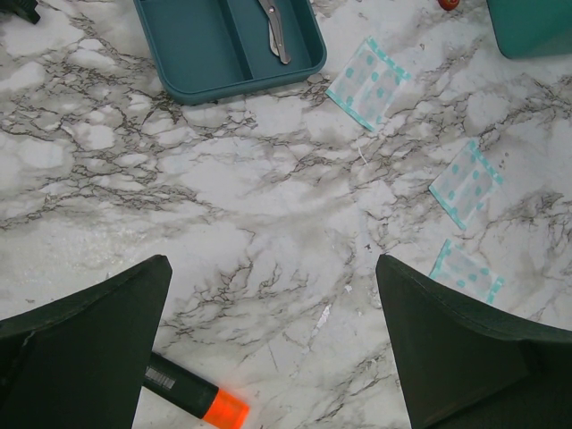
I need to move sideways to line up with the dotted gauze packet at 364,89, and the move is 87 mm to the right.
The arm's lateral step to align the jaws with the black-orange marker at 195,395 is 69 mm to the left.
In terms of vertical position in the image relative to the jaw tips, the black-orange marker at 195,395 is further down.
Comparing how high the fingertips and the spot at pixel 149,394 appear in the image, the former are higher.
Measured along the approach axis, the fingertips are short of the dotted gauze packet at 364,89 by 265 mm.
